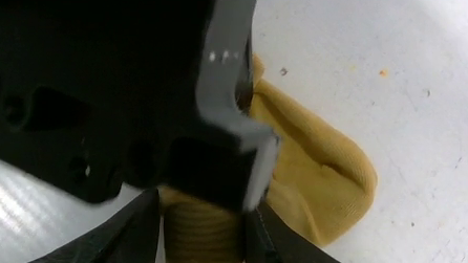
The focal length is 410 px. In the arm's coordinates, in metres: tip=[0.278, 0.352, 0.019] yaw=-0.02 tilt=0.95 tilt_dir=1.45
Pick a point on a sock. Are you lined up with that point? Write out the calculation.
Sock: at (319, 175)
Going straight down, the gripper lands at: (199, 200)
Offset right in the picture ≈ 0.044 m
Offset up in the picture ≈ 0.009 m
Picture right, in the arm's axes = (cos(yaw), sin(yaw)) = (cos(-0.02), sin(-0.02)) = (1.000, -0.020)
Picture up, in the arm's axes = (-sin(yaw), cos(yaw)) = (0.020, 1.000)
Move = offset right * picture right + offset up * picture up = 0.044 * (1.000, -0.020) + 0.009 * (0.020, 1.000) = (0.044, 0.008) m
New position = tip + move = (0.278, 0.352) + (0.044, 0.008) = (0.322, 0.360) m
Distance to move = sqrt(0.044^2 + 0.008^2) = 0.045 m
Lined up (within 0.02 m)? 0.045 >= 0.02, so no
